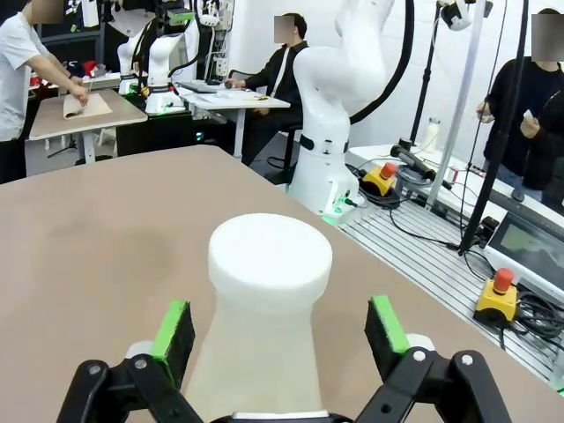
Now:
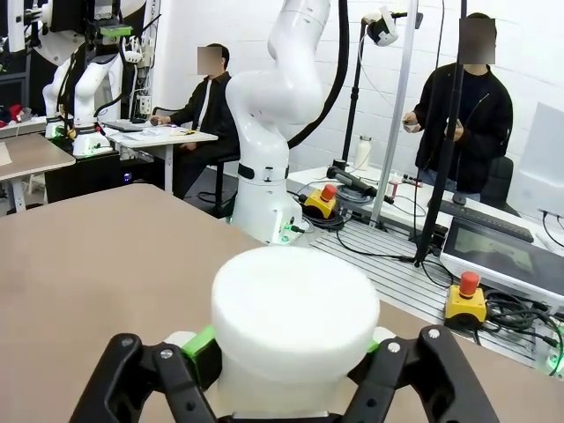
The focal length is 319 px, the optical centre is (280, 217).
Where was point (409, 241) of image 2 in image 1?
[461, 229]
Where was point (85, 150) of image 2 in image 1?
[158, 108]
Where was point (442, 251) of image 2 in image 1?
[488, 244]
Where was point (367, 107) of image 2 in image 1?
[439, 89]
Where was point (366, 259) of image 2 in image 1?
[414, 241]
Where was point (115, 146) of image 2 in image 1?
[189, 106]
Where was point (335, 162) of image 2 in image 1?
[401, 141]
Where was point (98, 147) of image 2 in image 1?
[170, 106]
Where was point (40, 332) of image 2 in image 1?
[96, 267]
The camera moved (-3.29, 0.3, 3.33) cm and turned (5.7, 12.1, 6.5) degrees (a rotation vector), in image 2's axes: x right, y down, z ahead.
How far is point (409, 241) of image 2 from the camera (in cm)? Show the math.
Same point in image 1: (461, 229)
Lens distortion: too large to triangulate
Estimated depth ≈ 87.2 cm
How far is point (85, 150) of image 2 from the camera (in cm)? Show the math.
Same point in image 1: (158, 108)
Lens distortion: too large to triangulate
Estimated depth ≈ 138.7 cm
